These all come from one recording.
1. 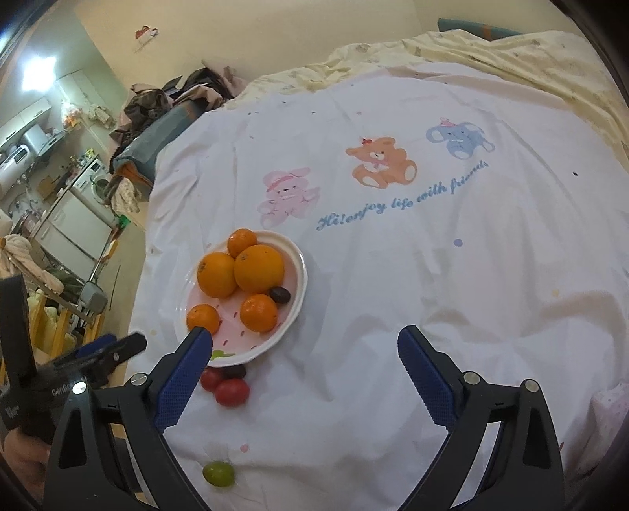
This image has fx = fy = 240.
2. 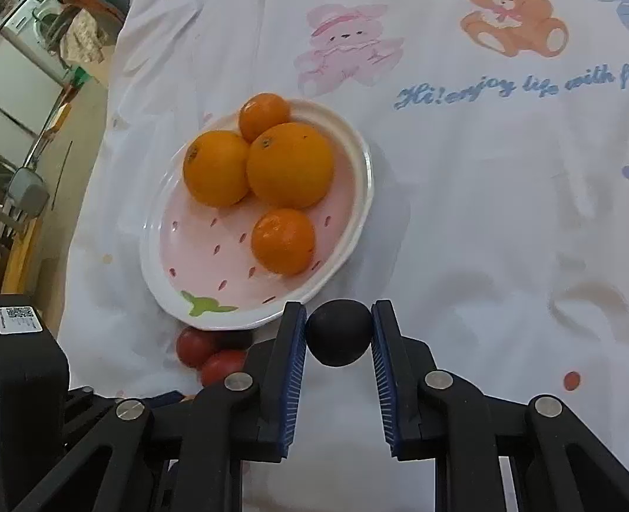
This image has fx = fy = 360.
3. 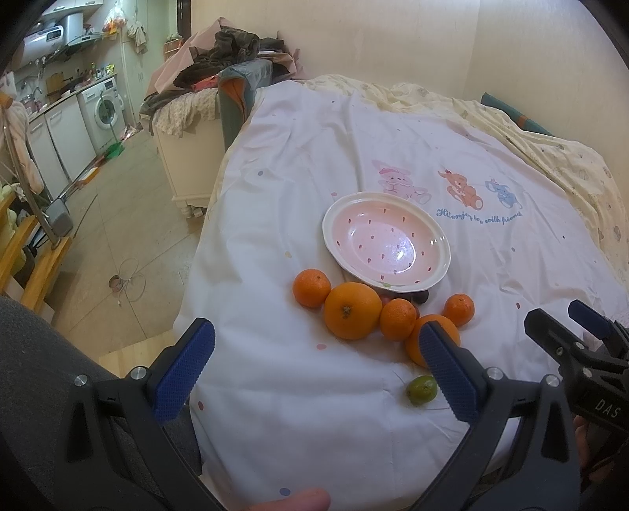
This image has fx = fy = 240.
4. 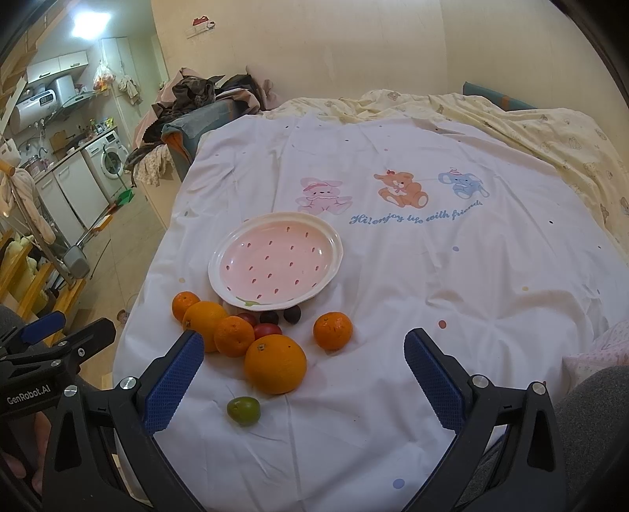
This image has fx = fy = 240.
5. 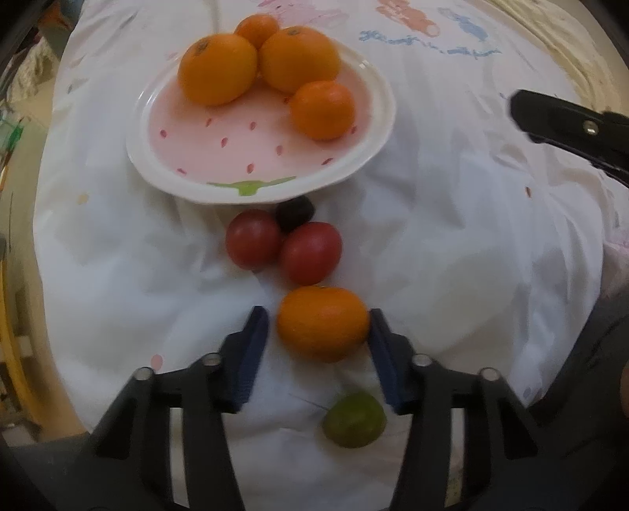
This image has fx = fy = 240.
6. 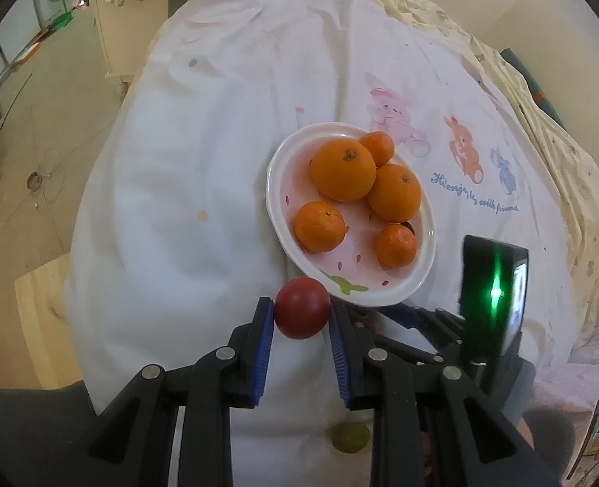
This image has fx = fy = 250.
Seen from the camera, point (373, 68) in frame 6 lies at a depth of 34.0 centimetres.
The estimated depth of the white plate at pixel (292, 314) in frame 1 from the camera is 24.8 centimetres.
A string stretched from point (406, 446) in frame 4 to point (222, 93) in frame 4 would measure 130.6 centimetres.
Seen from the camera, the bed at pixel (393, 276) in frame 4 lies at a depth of 31.3 centimetres.
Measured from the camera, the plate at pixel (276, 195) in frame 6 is 20.9 centimetres away.
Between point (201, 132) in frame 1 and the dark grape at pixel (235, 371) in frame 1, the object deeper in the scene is point (201, 132) in frame 1.
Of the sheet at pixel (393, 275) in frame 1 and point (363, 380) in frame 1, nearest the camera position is point (363, 380) in frame 1.
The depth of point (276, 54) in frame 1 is 110.0 centimetres.
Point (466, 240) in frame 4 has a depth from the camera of 32.5 centimetres.
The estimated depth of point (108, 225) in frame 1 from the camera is 206.2 centimetres.
